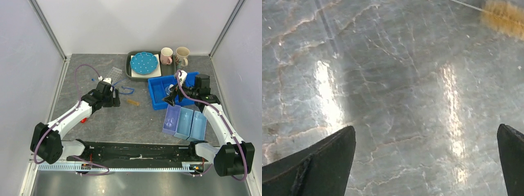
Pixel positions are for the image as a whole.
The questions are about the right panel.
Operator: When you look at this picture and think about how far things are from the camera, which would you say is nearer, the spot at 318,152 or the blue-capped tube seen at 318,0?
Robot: the spot at 318,152
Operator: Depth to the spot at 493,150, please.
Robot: 10.2 inches
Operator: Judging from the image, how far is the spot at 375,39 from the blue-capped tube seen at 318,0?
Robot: 2.2 inches
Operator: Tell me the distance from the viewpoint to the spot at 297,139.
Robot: 9.6 inches
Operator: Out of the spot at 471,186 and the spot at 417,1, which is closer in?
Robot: the spot at 417,1
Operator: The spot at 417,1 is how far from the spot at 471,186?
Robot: 7.6 inches
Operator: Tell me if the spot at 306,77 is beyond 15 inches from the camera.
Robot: no
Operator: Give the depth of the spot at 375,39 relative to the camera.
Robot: 9.2 inches
